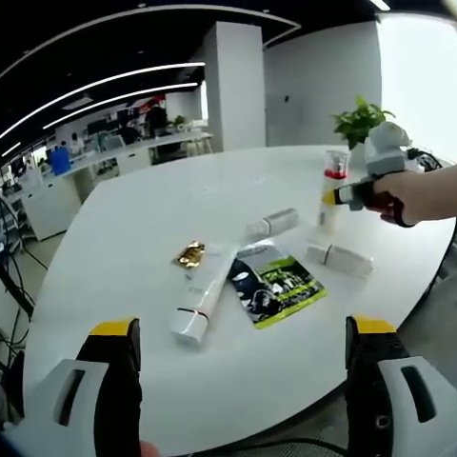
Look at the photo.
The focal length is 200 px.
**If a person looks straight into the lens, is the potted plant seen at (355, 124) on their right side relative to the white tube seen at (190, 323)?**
No

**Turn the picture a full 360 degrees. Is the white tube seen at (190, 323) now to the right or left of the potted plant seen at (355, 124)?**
Left

